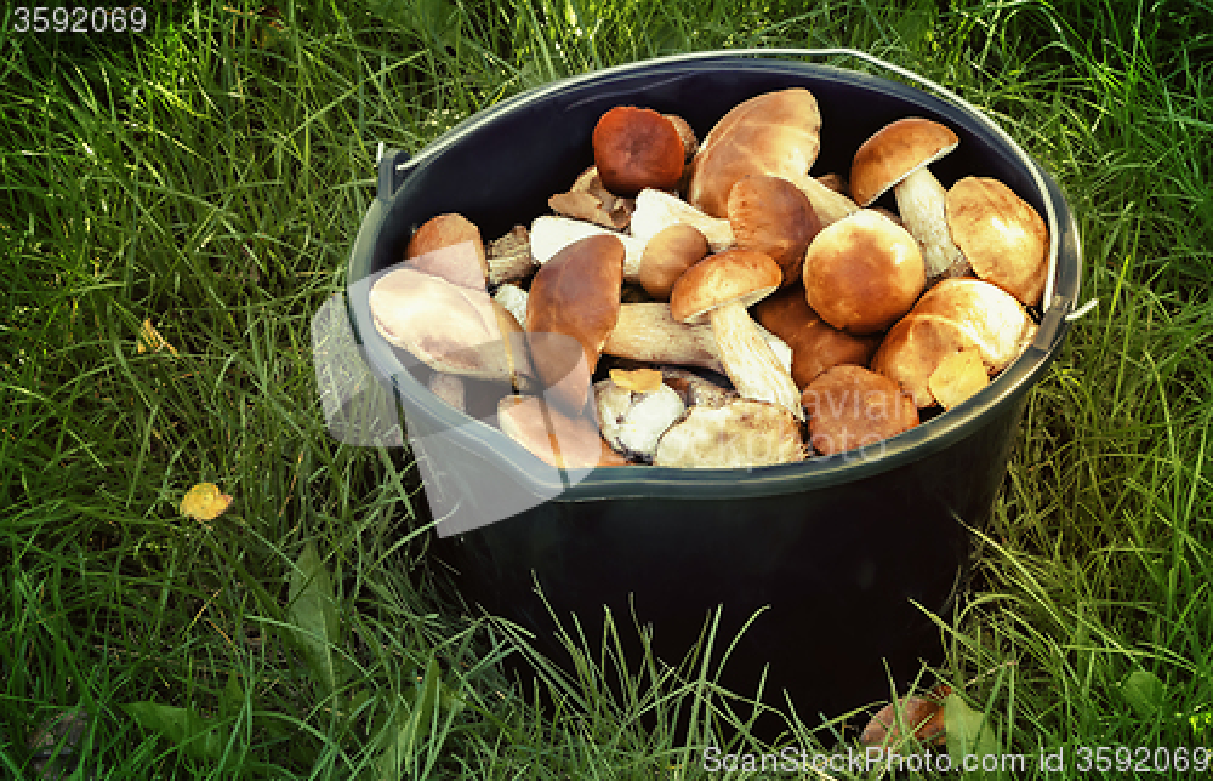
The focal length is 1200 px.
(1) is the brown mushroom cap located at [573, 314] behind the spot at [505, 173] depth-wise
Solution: no
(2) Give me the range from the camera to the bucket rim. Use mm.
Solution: 471
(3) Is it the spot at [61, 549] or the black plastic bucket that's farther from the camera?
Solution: spot at [61, 549]
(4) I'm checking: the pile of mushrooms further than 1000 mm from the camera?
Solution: no
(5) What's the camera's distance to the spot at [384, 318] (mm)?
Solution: 544
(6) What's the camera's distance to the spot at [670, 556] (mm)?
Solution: 511
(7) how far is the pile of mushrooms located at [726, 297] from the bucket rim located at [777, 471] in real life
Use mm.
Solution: 103
